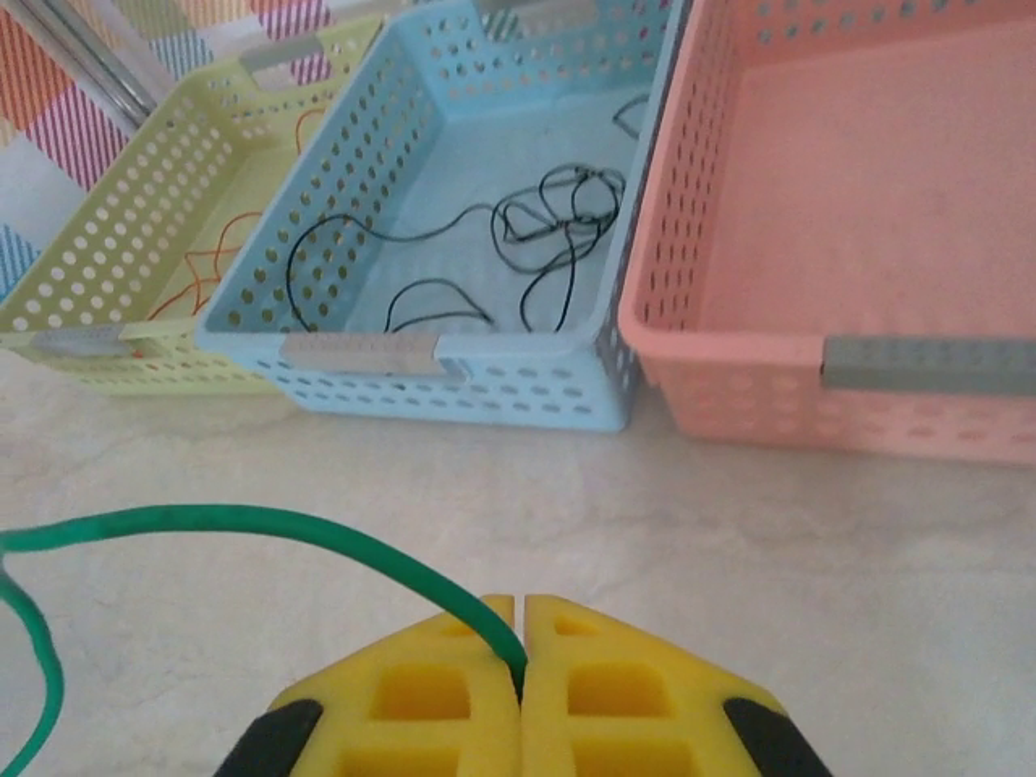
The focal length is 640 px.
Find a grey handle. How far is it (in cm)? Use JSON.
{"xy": [918, 365], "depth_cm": 17.2}
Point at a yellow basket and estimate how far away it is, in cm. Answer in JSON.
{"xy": [102, 311], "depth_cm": 46.3}
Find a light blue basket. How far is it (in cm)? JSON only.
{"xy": [455, 114], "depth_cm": 48.2}
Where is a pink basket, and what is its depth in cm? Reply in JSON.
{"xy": [829, 292], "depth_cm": 28.8}
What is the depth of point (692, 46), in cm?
29.2
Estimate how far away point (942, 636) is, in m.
0.206
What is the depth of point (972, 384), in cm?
17.1
